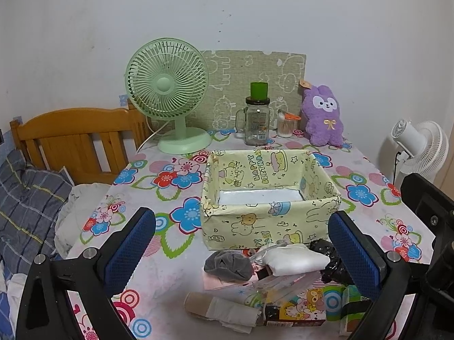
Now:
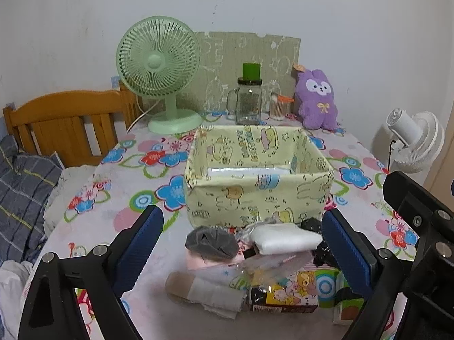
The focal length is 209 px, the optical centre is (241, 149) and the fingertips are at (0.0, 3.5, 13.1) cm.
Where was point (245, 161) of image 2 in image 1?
[256, 183]
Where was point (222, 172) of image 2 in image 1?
[233, 195]
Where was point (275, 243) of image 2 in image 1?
[286, 266]
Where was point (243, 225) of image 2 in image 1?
[256, 247]
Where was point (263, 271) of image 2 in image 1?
[276, 291]
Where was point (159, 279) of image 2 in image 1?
[178, 299]
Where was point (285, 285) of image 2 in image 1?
[296, 302]
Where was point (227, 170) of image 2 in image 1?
[238, 192]
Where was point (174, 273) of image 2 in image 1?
[192, 293]
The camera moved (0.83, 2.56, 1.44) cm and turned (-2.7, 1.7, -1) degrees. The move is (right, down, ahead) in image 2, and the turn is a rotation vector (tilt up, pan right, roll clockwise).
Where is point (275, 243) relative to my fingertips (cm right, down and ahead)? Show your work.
Same point in image 1: (286, 266)
Lens distortion: too large to triangulate
Depth by eye ≈ 19.7 cm
Right of the camera ≈ 3.5 cm
Down from the camera ≈ 9.7 cm
From the fingertips = (right, down, depth) − fingertips = (3.5, 9.7, 19.7) − (0.0, 3.5, 13.1) = (3.5, 6.2, 6.6) cm
Between the fingers? no
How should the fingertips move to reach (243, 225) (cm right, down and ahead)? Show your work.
Same point in image 1: (256, 247)
Lens distortion: too large to triangulate
Depth by eye ≈ 28.1 cm
Right of the camera ≈ 0.4 cm
Down from the camera ≈ 10.7 cm
From the fingertips = (right, down, depth) − fingertips = (0.4, 10.7, 28.1) − (0.0, 3.5, 13.1) = (0.4, 7.2, 15.0) cm
Between the fingers? no
